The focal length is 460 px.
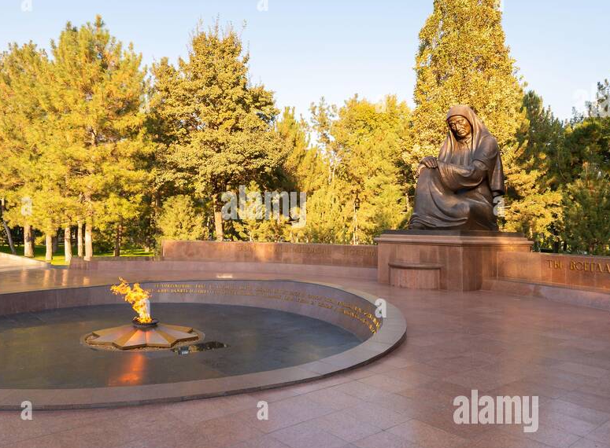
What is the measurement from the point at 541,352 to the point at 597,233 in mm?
16533

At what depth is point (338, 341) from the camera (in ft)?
33.1

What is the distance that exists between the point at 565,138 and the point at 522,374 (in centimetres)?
2749

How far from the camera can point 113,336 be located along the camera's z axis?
9293mm

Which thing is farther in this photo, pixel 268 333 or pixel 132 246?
pixel 132 246

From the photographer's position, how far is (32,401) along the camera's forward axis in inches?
185

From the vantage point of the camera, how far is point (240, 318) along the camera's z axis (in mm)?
12223

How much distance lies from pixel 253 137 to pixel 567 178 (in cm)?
1888

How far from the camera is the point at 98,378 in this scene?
22.5ft

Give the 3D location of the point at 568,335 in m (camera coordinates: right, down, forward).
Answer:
(4.70, 2.02, 8.69)

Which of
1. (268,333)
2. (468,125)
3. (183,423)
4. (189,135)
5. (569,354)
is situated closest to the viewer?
(183,423)

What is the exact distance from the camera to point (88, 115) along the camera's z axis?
23.4 m

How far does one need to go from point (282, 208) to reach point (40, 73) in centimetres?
1742

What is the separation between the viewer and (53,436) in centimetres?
405

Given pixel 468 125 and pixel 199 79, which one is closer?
pixel 468 125

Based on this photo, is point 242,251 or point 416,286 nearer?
point 416,286

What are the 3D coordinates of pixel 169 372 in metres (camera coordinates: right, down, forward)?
(-2.25, 2.45, 7.33)

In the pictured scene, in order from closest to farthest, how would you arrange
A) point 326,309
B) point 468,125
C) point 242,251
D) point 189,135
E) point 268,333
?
point 268,333
point 326,309
point 468,125
point 242,251
point 189,135

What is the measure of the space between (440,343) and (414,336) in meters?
0.60

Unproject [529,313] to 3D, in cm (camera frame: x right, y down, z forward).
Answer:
(502, 204, 1086)

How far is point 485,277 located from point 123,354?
11.0 m

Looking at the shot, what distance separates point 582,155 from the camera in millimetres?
29460

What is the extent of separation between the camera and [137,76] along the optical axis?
25327mm
